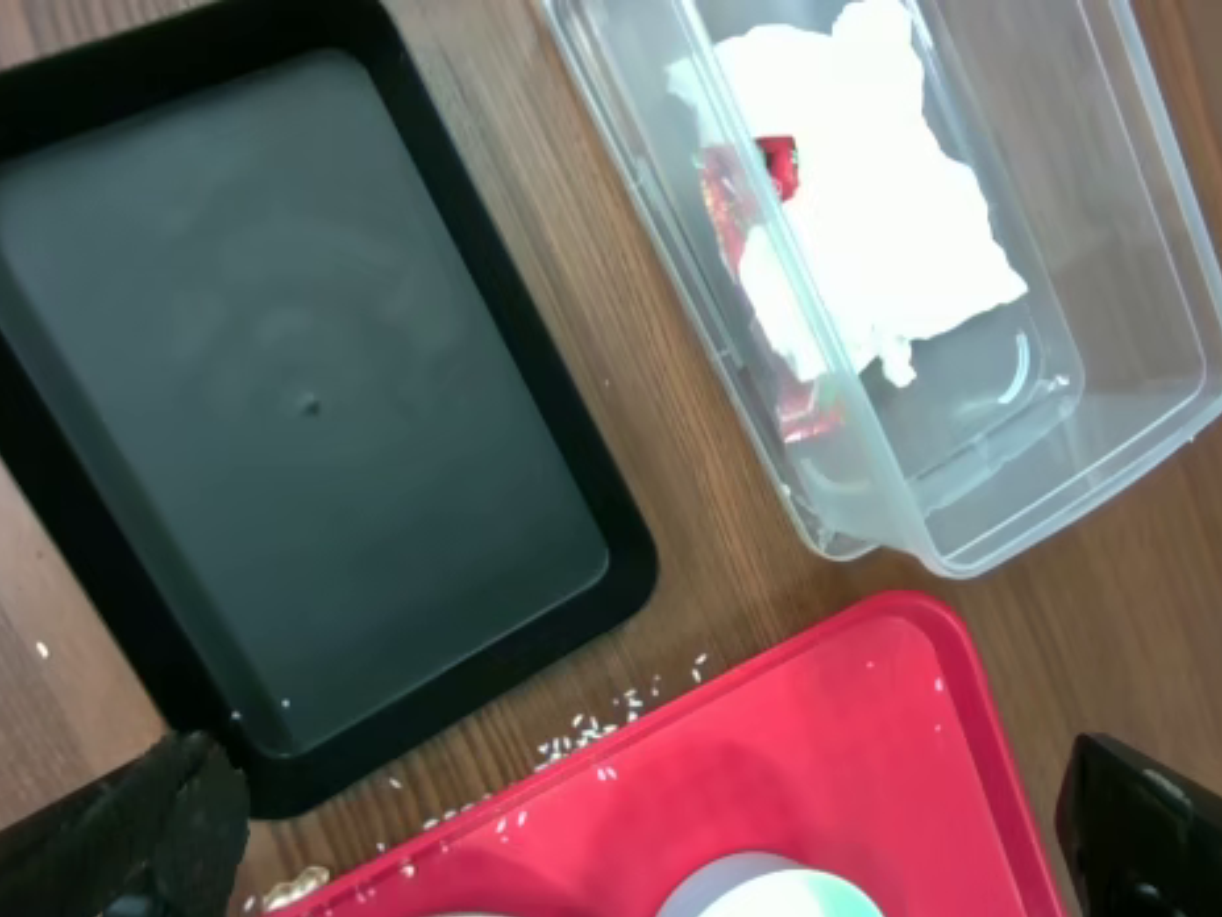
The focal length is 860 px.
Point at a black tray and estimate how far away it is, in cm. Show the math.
Location: (172, 222)
Edges: (30, 498), (492, 223)
Size in pixels = √((492 − 30)² + (498 − 223)²) = 538 px
Actual size ≈ 20.3 cm
Distance = focal length × actual size ÷ size in pixels = 860 × 20.3 ÷ 538 = 32.4 cm
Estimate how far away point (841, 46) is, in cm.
39.8
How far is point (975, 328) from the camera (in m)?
0.442
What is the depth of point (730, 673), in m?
0.402
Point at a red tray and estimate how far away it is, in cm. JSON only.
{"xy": [828, 762], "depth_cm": 42.1}
